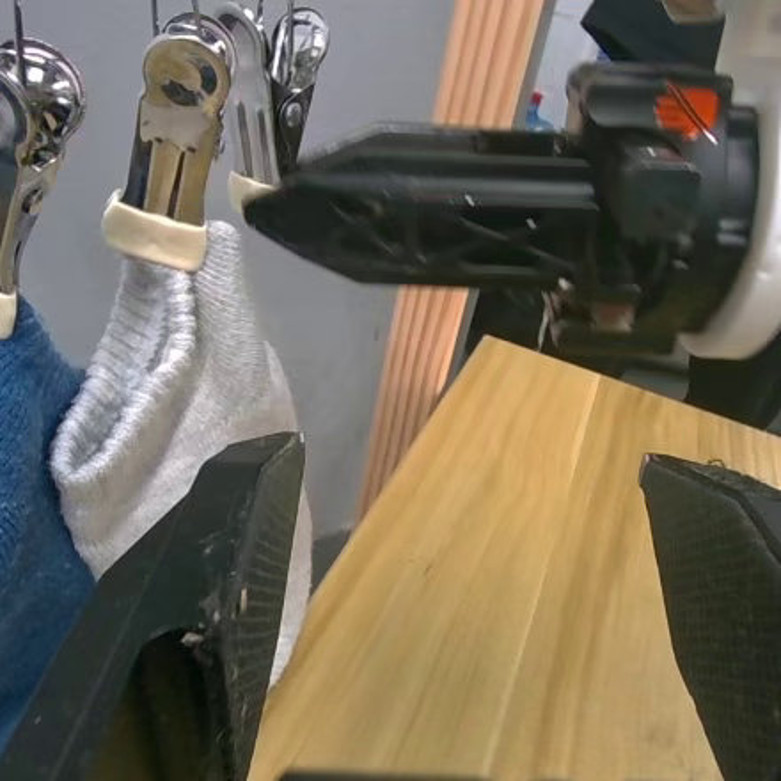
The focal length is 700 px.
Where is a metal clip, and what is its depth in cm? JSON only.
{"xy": [187, 66], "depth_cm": 11.9}
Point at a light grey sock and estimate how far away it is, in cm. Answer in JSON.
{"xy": [171, 323], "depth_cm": 14.0}
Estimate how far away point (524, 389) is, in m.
0.499
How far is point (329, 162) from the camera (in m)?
0.129
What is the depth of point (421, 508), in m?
0.375
